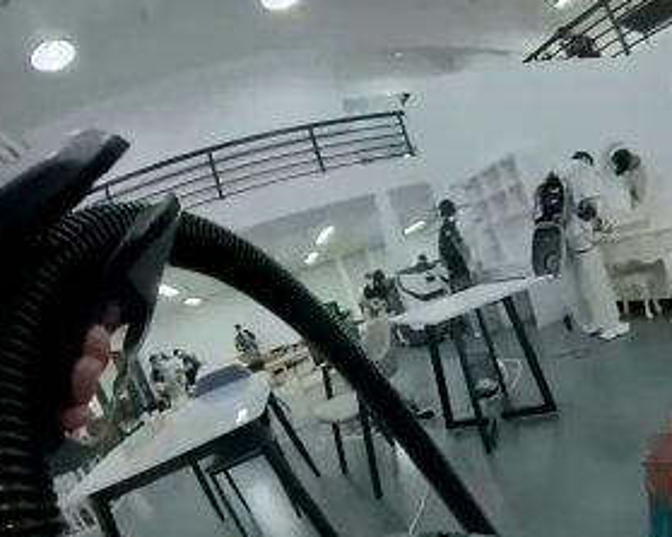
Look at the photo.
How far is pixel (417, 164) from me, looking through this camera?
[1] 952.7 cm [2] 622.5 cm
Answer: [2]
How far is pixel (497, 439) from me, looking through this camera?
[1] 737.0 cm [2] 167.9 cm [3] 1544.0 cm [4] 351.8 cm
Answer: [2]
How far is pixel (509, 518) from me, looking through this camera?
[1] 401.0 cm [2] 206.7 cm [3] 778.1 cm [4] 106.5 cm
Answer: [4]
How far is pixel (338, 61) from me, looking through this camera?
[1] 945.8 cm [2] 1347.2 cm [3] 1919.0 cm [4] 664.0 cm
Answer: [4]
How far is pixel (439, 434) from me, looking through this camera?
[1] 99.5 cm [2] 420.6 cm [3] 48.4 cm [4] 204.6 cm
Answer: [4]
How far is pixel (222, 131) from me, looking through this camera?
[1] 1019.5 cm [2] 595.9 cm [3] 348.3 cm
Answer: [2]
